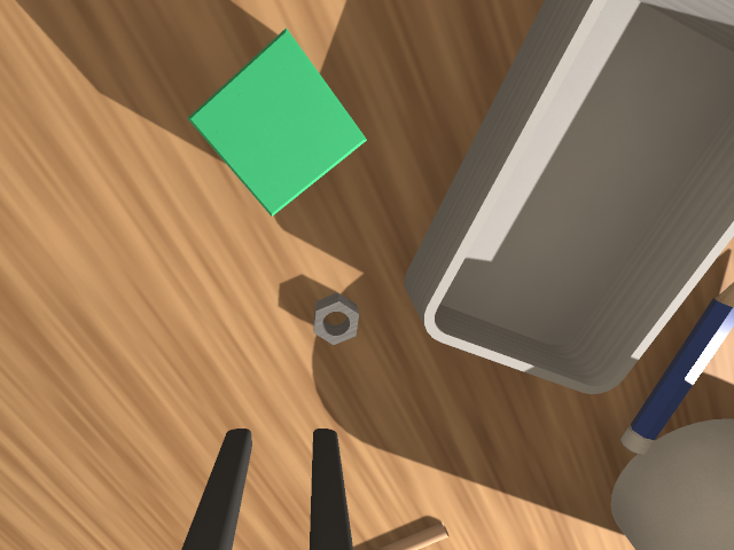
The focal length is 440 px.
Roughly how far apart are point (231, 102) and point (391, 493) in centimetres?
18.4

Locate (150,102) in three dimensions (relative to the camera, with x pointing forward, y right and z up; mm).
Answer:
(135, -70, 56)

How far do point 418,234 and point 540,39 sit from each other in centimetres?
6.9

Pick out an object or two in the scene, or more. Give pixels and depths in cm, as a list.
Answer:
- block (278, 124): 11.2 cm
- nut (338, 329): 16.9 cm
- tray (610, 179): 16.2 cm
- pencil (687, 364): 19.1 cm

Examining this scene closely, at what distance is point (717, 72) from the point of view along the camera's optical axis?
15.3 centimetres

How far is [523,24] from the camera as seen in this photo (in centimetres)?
14.2

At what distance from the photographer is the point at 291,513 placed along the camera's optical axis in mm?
208

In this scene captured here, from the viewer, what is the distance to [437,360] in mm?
185

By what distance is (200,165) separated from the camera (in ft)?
0.472

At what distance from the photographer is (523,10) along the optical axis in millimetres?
141

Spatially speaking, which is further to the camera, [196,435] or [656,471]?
[656,471]

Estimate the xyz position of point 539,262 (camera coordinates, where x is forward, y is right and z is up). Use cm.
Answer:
(17.1, 6.3, 0.4)

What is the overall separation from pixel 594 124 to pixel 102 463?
236 mm

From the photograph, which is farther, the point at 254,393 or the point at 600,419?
the point at 600,419

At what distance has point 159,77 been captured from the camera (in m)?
0.133

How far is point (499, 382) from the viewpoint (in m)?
0.193

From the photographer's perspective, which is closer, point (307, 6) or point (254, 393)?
point (307, 6)

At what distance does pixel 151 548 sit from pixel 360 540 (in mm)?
103
